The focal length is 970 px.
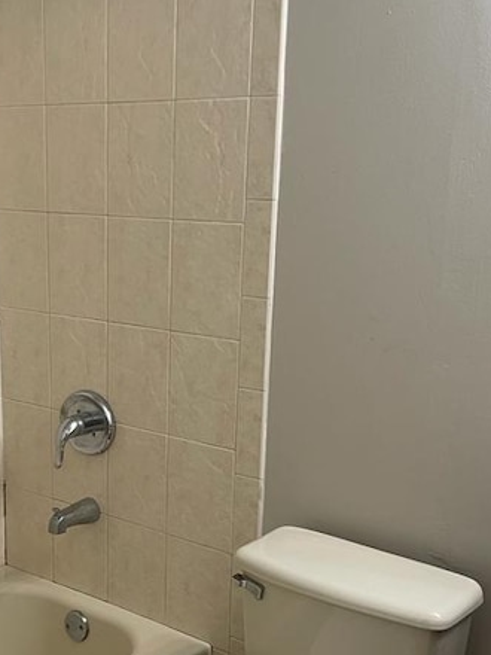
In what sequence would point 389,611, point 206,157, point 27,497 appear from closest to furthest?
point 389,611
point 206,157
point 27,497

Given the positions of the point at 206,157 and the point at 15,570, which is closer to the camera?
the point at 206,157

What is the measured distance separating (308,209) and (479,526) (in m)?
0.67

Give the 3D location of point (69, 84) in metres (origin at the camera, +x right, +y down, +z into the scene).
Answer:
(-0.39, -0.53, 2.20)

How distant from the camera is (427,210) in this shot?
1766 mm

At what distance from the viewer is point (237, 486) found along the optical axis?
6.69ft

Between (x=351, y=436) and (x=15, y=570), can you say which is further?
(x=15, y=570)

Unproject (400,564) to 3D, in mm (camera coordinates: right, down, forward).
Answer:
(288, 439, 1775)

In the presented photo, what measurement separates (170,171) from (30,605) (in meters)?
1.13

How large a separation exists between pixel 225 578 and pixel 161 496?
24 centimetres

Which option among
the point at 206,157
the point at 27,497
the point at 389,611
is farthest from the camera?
the point at 27,497

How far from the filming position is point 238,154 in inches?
77.2

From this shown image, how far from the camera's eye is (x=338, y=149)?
1.85 metres

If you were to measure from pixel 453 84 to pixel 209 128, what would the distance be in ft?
1.65

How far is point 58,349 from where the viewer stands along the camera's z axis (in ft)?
7.57

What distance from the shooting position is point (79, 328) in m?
2.26

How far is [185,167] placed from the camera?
2029mm

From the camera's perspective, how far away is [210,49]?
1967mm

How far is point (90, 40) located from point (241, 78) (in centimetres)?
41

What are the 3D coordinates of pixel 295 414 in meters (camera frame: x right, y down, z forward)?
(0.10, 0.18, 1.96)

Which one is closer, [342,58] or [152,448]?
[342,58]

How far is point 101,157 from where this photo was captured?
2.16m

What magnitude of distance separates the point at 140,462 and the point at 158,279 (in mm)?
422
